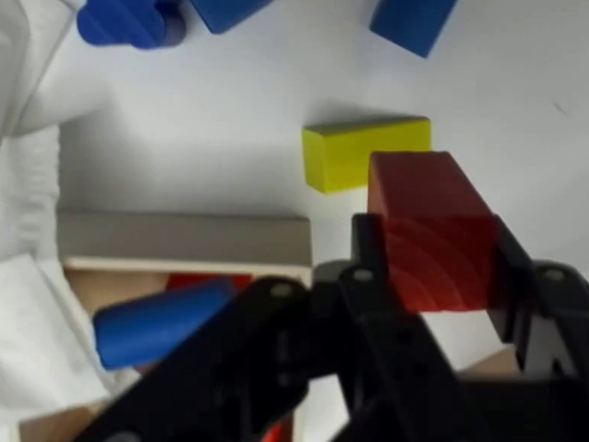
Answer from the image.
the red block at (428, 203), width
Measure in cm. About 3.0 cm.
